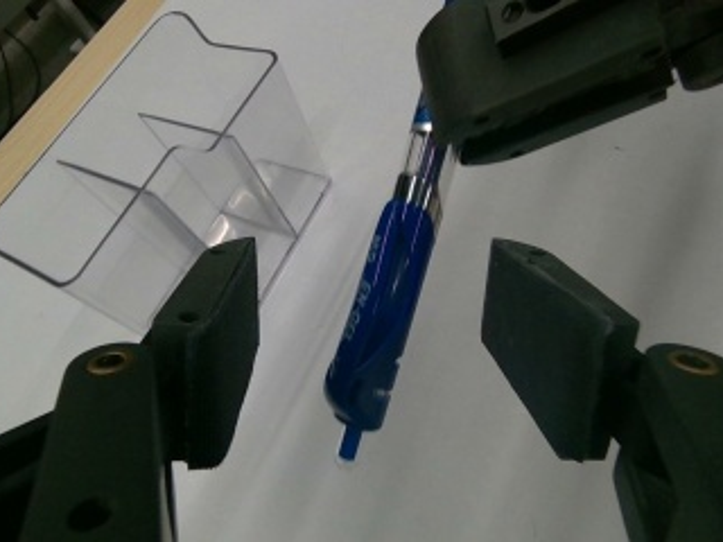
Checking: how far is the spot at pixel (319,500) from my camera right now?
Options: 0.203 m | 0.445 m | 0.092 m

0.203 m

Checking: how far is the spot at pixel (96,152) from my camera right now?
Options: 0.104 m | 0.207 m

0.207 m

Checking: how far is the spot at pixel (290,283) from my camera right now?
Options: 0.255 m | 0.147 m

0.255 m

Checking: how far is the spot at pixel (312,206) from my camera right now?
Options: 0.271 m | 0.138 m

0.271 m

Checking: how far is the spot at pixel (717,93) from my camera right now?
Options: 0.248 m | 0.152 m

0.248 m

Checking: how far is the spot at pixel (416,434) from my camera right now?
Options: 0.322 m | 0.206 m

0.206 m

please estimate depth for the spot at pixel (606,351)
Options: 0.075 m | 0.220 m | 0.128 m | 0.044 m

0.075 m

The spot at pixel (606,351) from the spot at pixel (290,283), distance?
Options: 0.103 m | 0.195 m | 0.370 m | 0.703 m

0.195 m

